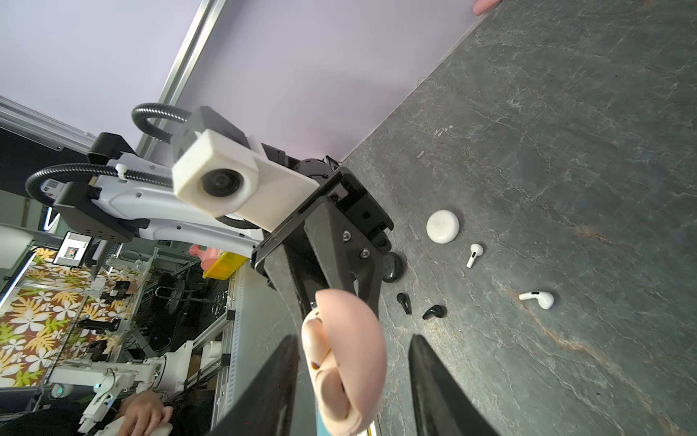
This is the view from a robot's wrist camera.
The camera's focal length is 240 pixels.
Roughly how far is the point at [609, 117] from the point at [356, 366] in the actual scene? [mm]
395
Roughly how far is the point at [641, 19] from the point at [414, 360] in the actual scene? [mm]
482
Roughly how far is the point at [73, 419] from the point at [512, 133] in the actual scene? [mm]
1226
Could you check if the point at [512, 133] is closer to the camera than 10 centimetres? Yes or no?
no
